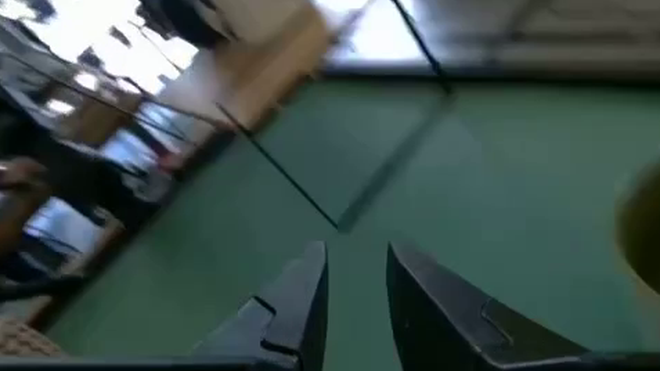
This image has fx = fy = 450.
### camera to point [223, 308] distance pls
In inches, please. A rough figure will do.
19 inches

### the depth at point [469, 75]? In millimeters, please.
512 millimeters

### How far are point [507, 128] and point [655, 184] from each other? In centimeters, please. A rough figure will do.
21 centimeters

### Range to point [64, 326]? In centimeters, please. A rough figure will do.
69 centimeters

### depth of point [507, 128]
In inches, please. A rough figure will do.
17 inches

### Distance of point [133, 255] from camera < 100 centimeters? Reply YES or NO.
YES

